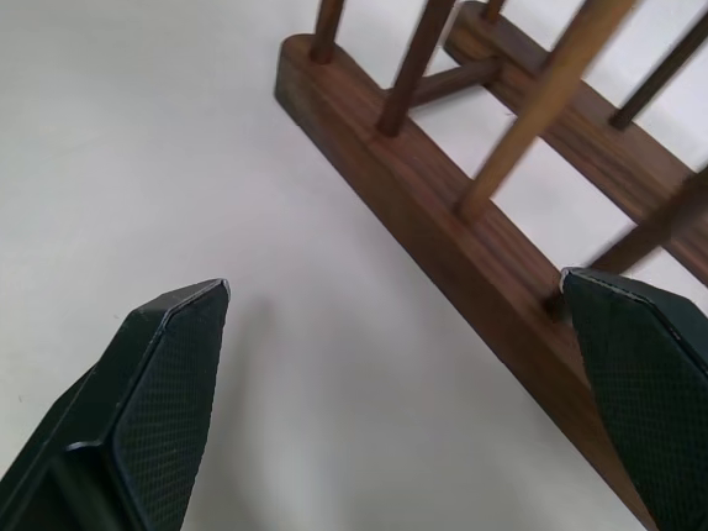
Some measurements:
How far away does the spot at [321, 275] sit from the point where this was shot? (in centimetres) 14.5 cm.
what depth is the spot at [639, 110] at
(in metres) About 0.202 m from the camera.
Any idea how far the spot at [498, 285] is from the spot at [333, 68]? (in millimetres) 96 mm or so.
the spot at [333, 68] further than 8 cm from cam yes
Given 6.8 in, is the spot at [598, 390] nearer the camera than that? yes
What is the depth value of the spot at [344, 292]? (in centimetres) 14.4 cm.
